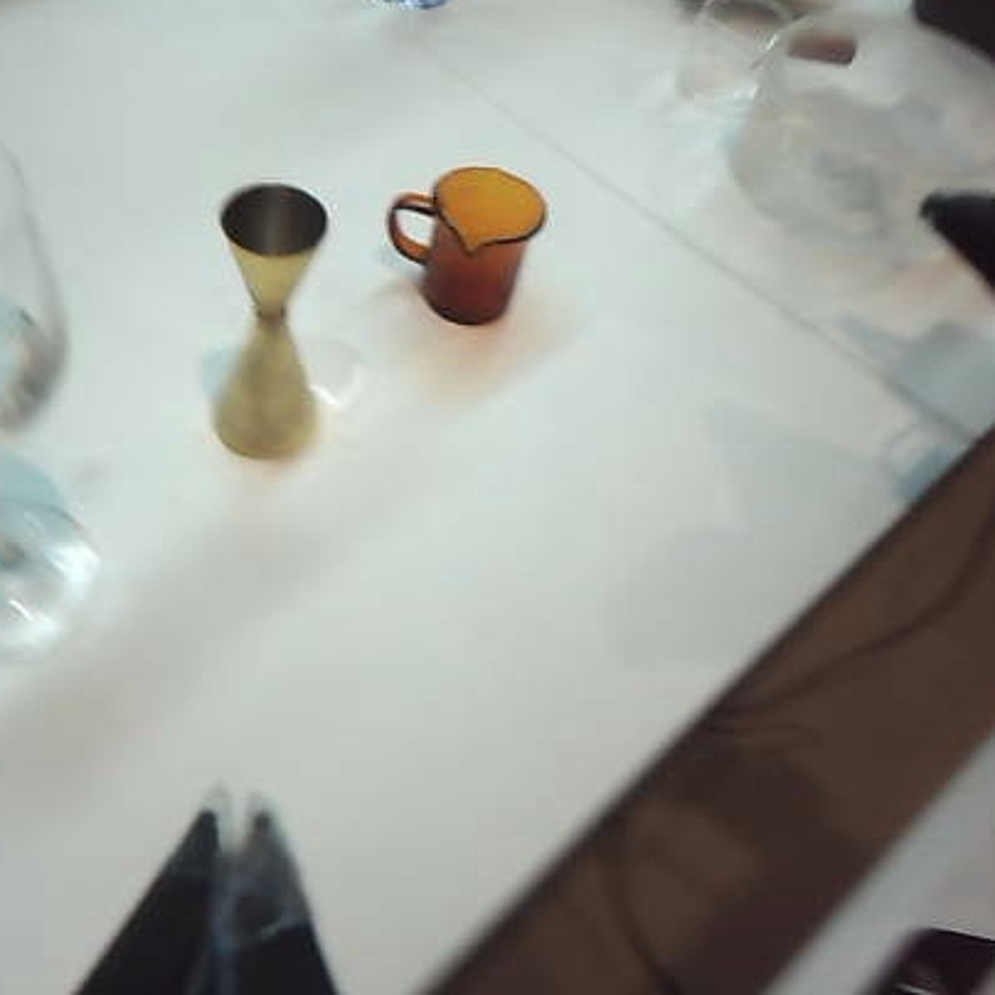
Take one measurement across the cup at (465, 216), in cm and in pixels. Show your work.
Actual size ≈ 7.4 cm
Edge pixels: (429, 302), (486, 169)
Size in pixels = √((486 − 429)² + (302 − 169)²) = 145 px
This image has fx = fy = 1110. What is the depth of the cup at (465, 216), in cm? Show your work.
Depth = focal length × actual size / size in pixels = 1110 × 7.4 / 145 = 56.6 cm
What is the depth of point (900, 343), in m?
0.615
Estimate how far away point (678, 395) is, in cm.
57.4
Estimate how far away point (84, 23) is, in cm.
72.3
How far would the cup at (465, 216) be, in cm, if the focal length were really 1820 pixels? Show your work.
Depth = focal length × actual size / size in pixels = 1820 × 7.4 / 145 = 92.9 cm
